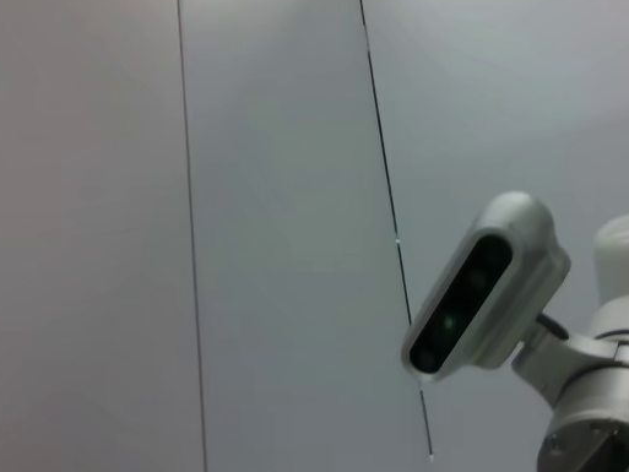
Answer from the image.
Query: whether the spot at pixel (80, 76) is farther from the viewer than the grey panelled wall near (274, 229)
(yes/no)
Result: No
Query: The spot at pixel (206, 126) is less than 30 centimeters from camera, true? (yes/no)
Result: No
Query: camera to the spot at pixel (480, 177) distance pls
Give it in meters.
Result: Roughly 0.955 meters
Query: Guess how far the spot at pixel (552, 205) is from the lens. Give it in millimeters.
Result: Roughly 896 millimeters
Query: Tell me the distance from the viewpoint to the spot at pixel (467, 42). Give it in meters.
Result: Roughly 0.987 meters
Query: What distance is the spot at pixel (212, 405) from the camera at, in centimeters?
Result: Roughly 62.4 centimeters
